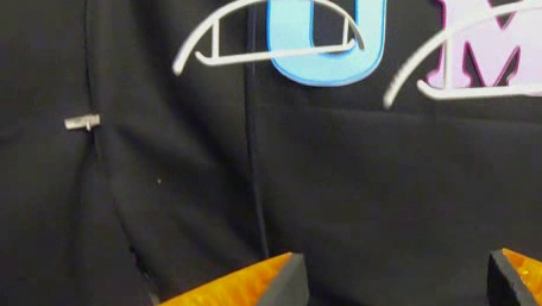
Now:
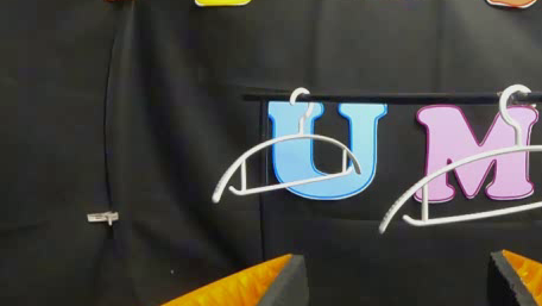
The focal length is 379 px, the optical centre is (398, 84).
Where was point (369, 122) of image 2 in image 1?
out of view
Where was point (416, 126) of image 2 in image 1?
[431, 2]
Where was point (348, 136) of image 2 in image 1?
[353, 8]
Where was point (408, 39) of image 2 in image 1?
out of view
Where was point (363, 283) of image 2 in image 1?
[363, 188]
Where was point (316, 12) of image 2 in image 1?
out of view
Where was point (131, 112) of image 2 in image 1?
[114, 2]
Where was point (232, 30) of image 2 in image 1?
out of view
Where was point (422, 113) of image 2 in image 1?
out of view
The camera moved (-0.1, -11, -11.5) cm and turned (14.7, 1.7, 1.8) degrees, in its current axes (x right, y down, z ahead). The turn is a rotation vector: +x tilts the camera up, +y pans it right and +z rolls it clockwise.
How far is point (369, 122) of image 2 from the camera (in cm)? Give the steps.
Match in image 1: out of view, so can't triangulate
Estimated depth ≈ 99.8 cm
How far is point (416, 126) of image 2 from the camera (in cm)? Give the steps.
Match in image 1: (431, 2)
Lens distortion: too large to triangulate
Estimated depth ≈ 101.2 cm
